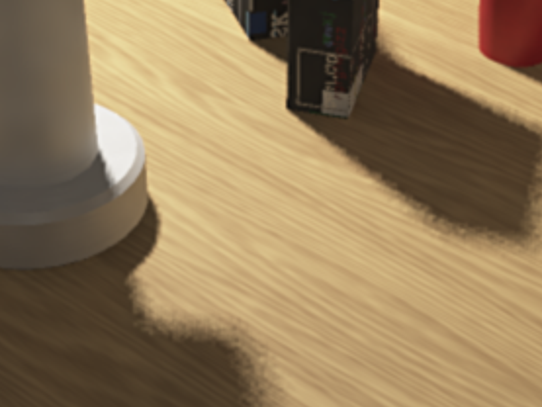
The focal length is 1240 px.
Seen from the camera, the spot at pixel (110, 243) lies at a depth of 628 mm.
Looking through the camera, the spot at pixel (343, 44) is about 700 mm away.
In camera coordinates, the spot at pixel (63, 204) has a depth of 606 mm.
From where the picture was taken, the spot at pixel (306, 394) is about 553 mm away.
